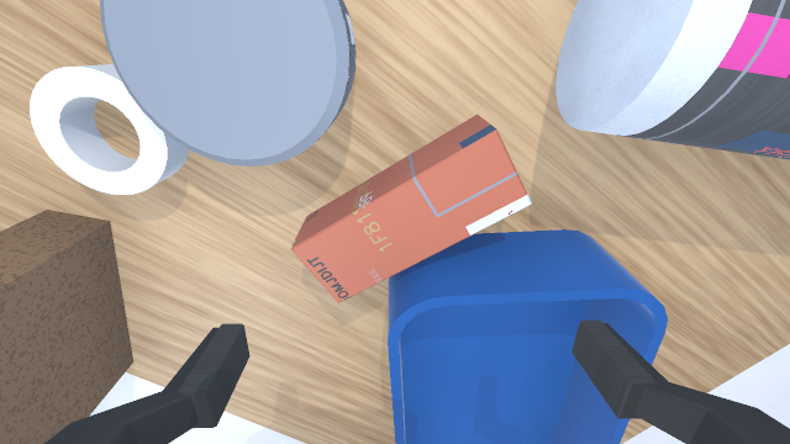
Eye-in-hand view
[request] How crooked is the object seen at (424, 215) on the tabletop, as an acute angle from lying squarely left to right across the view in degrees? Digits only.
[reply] 32
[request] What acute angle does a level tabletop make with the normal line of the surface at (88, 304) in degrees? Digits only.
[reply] 0
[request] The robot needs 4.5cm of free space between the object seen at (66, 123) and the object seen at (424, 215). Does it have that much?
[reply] Yes.
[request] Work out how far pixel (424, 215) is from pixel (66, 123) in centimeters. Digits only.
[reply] 15.8
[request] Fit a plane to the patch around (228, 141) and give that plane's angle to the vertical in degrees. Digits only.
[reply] 90
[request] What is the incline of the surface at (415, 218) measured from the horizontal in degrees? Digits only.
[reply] 0
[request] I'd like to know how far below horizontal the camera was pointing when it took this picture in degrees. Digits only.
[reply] 63
